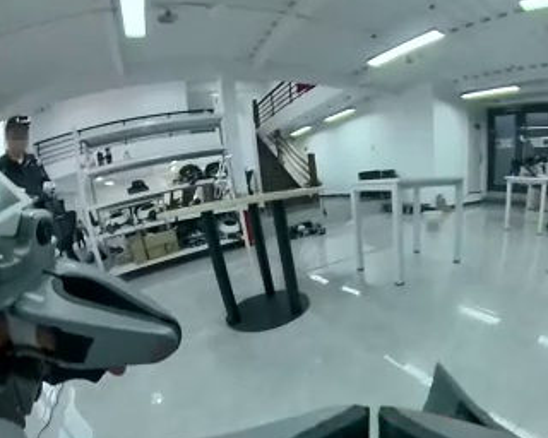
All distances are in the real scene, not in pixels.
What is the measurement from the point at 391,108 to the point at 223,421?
6082 mm

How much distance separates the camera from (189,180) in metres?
3.599

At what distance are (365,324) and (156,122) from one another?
347.5 centimetres

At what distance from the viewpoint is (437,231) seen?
2975mm

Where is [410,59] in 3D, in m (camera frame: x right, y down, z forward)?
(2.015, -2.832, 3.726)

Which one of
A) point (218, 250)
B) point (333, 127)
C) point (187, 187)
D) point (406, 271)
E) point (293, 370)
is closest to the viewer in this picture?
point (293, 370)

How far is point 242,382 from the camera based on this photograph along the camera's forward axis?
41.20 inches

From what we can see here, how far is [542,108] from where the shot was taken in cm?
356.2

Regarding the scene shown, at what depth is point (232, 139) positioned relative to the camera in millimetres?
4184

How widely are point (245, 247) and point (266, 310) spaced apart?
2.291m

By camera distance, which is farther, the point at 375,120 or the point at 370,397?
the point at 375,120

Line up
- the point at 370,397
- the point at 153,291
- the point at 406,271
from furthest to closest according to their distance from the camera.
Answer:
the point at 153,291
the point at 406,271
the point at 370,397

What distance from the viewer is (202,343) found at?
4.859 ft

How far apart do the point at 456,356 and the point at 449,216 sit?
4054 mm

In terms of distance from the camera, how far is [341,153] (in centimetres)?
653.7

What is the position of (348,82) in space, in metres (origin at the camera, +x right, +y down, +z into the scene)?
(1.249, -2.667, 4.716)

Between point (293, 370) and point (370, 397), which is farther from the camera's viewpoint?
point (293, 370)

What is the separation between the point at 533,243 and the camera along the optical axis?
74.23 inches

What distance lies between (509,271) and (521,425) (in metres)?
1.531

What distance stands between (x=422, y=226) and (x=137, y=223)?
395.5 centimetres

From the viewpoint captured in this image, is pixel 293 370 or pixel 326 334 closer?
pixel 293 370

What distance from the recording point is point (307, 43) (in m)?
3.673

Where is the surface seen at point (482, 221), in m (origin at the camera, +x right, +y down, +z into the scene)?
(3.255, -0.115, 3.229)
